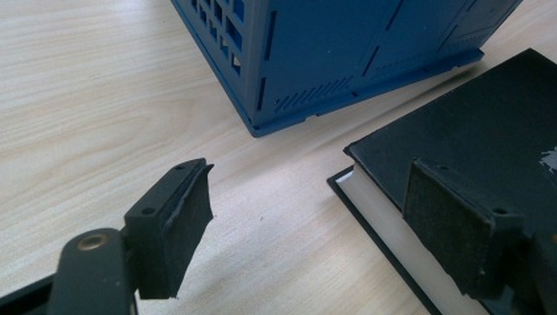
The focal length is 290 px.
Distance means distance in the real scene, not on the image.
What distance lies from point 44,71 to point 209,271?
0.557ft

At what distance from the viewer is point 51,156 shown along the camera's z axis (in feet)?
0.507

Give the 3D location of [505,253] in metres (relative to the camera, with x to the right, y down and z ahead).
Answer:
(0.053, 0.022, 0.066)

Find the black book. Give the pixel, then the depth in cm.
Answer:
[473, 131], 16.4 cm

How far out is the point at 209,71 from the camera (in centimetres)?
20.9

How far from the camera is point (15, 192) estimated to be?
142 mm

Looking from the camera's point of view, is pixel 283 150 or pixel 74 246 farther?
pixel 283 150

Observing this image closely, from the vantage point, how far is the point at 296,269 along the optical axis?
0.475 feet

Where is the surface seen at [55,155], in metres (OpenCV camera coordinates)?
(-0.123, -0.001, 0.156)

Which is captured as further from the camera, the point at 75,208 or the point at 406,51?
the point at 406,51

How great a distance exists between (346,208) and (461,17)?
165mm

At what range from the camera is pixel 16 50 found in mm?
189

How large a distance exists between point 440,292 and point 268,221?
0.297ft

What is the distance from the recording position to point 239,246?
0.481 ft

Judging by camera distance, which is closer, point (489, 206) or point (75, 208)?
point (489, 206)

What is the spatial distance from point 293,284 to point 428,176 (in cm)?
8.8

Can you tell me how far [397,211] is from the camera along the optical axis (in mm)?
133

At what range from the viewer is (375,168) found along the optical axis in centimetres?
13.8
